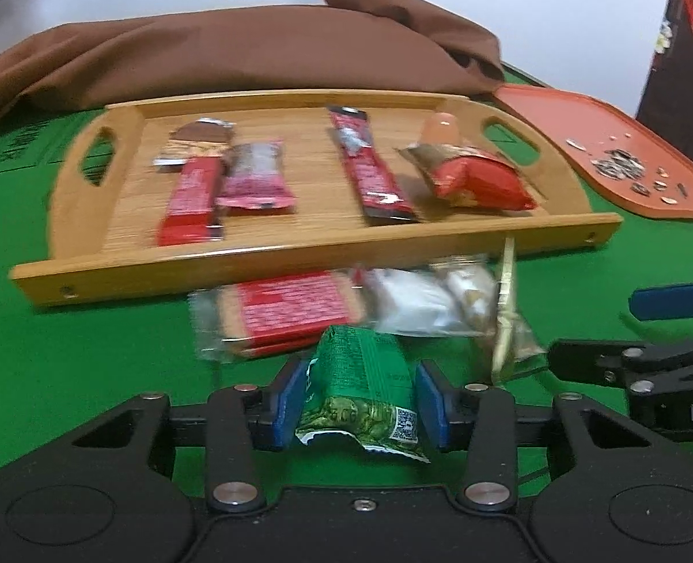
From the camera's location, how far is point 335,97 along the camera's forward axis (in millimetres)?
404

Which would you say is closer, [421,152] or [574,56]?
[421,152]

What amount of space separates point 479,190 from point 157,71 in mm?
379

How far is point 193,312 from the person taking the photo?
197 millimetres

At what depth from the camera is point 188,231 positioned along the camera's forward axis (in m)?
0.221

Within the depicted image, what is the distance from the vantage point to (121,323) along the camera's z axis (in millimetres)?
190

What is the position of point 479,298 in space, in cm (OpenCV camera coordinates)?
(6.2, 0.8, 19.4)

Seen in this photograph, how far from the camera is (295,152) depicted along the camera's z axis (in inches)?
12.59

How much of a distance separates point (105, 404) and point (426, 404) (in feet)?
0.432

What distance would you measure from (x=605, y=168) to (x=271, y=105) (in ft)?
1.177

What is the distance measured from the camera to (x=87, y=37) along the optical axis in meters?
0.370

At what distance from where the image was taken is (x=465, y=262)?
22.4 cm

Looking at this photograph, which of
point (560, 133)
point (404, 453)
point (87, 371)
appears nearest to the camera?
point (404, 453)

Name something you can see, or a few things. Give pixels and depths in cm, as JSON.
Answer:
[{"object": "green snack packet", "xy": [358, 380], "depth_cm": 14.5}, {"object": "red biscuit pack", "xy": [292, 305], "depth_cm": 19.3}, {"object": "white packet", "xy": [419, 299], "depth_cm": 19.4}, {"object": "wooden tray", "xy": [309, 253], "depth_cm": 20.7}]

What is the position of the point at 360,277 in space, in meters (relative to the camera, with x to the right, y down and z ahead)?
(0.007, -0.002, 0.213)

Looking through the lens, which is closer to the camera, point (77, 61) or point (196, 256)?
point (196, 256)

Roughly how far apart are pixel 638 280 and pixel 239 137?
33.2 cm

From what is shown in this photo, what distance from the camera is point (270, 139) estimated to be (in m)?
0.335
